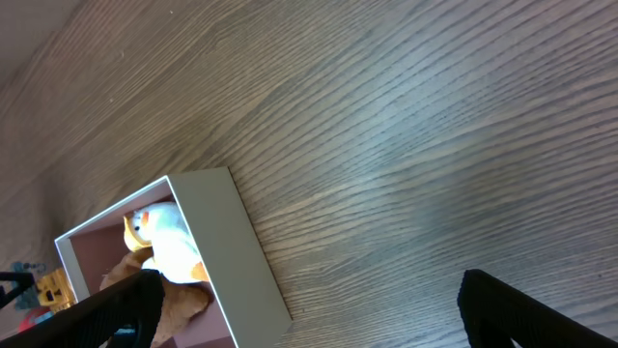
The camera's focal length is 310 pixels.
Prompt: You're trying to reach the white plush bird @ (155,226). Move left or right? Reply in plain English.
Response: In this image, the white plush bird @ (155,226) sits on the gripper's left.

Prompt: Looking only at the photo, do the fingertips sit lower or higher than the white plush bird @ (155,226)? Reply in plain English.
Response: The fingertips are lower in the photo.

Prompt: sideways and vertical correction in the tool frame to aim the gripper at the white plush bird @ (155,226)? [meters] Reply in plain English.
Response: In the end effector's frame, pointing the fingers straight at the white plush bird @ (155,226) calls for a shift of 0.164 m to the left and 0.121 m down.

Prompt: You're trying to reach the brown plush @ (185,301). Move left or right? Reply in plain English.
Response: In this image, the brown plush @ (185,301) sits on the gripper's left.

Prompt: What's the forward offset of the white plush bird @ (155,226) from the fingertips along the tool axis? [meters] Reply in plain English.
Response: Measured along the approach axis, the fingertips are short of the white plush bird @ (155,226) by 0.209 m.

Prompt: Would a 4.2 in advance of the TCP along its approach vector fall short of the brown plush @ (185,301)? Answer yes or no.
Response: Yes

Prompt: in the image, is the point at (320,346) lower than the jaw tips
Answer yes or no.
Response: Yes.

